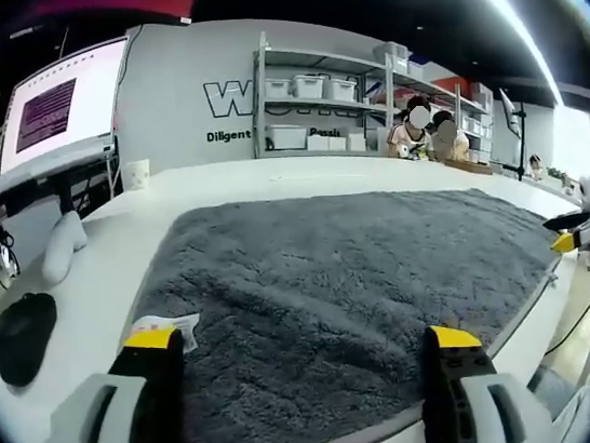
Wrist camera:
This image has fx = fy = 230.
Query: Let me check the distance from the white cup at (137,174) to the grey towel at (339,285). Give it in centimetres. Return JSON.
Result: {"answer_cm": 67.7}
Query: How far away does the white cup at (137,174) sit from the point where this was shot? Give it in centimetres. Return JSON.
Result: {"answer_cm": 56.2}
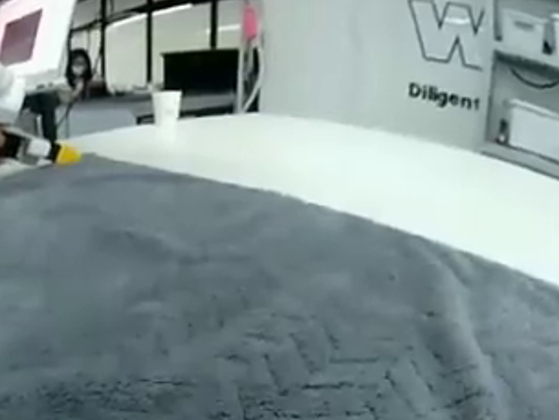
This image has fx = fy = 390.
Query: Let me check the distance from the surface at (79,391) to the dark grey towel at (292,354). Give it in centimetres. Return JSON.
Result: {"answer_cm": 8.9}
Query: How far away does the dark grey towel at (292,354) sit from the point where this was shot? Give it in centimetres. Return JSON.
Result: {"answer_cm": 15.7}
